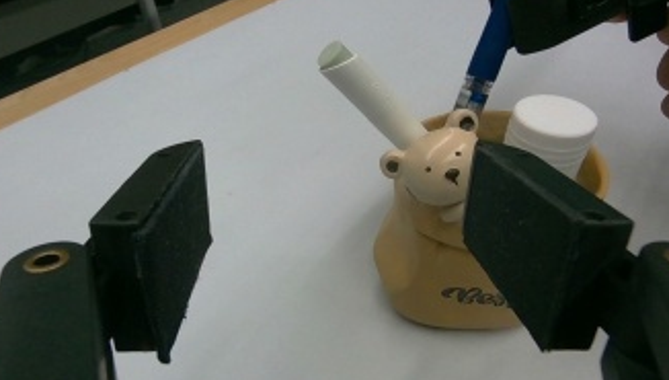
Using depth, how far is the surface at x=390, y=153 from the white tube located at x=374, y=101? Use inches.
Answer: Approx. 0.8 in
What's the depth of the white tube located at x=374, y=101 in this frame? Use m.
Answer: Approx. 0.149 m
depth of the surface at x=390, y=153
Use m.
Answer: Approx. 0.157 m
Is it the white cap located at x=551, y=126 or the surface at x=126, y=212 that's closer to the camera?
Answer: The surface at x=126, y=212
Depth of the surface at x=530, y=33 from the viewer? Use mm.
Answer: Approx. 171 mm
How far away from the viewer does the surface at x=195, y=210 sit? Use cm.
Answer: Approx. 9.5 cm
